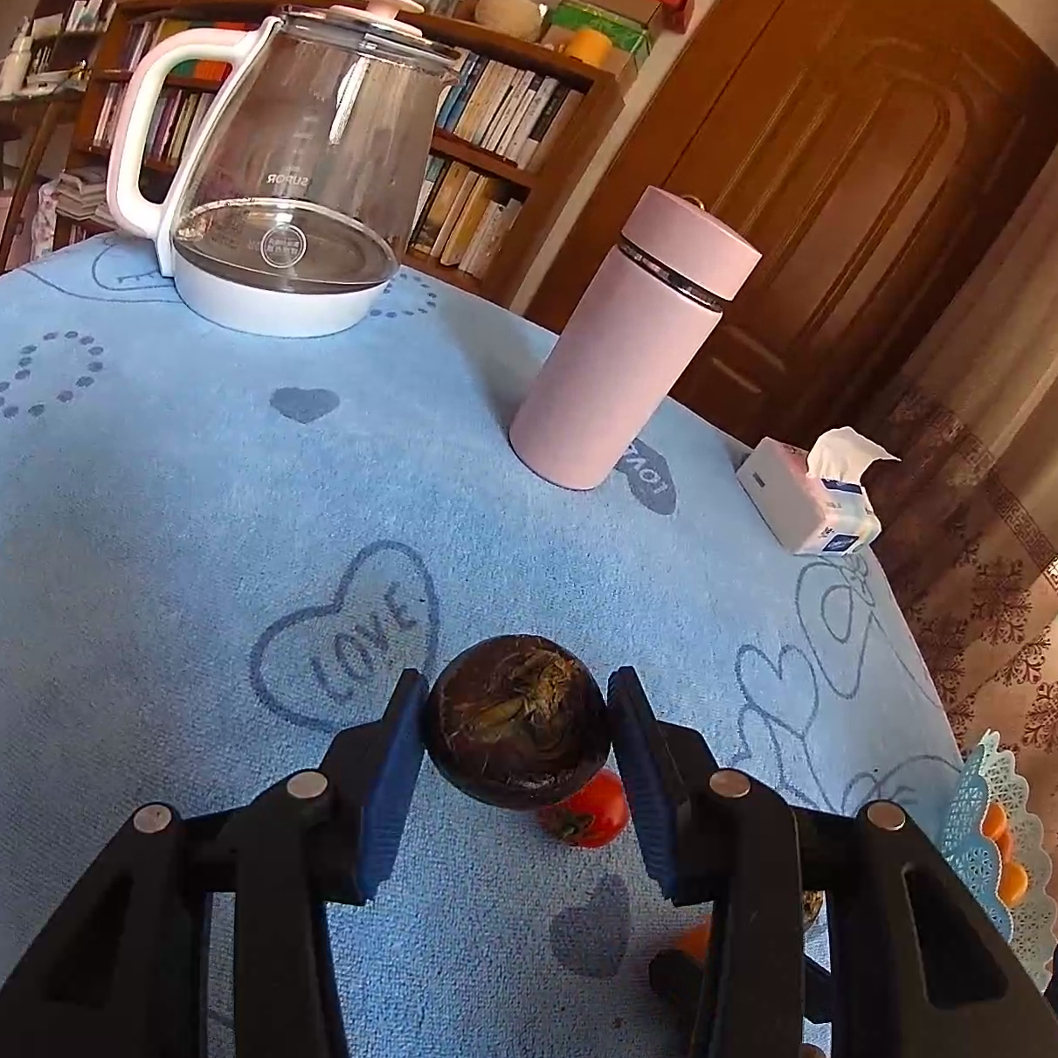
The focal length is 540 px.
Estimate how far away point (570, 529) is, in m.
0.264
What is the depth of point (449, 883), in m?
0.131
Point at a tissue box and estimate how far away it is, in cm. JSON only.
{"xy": [817, 517], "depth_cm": 35.4}
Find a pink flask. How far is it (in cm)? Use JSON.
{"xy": [652, 304], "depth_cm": 21.9}
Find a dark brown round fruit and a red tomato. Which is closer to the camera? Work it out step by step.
Dark brown round fruit: pixel (515, 715), depth ≈ 10.5 cm
Red tomato: pixel (593, 813), depth ≈ 14.7 cm
Depths: 10.5 < 14.7
Closer to the camera: dark brown round fruit
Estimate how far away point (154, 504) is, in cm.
15.9
